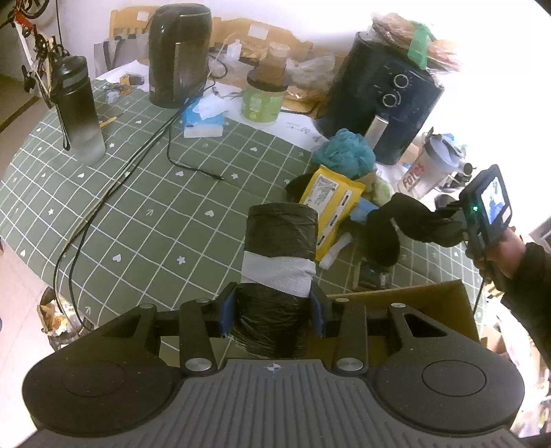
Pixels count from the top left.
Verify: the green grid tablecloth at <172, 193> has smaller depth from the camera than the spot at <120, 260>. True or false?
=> False
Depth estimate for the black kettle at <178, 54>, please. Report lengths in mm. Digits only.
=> 429
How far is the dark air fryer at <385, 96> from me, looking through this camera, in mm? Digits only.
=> 440
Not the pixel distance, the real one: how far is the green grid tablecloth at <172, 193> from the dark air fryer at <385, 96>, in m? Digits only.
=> 0.458
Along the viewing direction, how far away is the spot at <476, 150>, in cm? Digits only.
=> 71.1
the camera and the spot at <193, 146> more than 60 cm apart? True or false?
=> False
